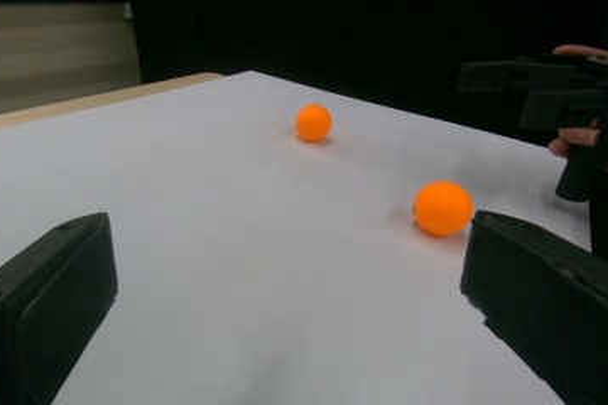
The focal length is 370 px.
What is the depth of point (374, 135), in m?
0.441
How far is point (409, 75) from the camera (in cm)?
84.1
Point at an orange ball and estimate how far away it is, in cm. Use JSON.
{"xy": [445, 201], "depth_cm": 25.6}
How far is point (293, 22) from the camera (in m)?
0.994
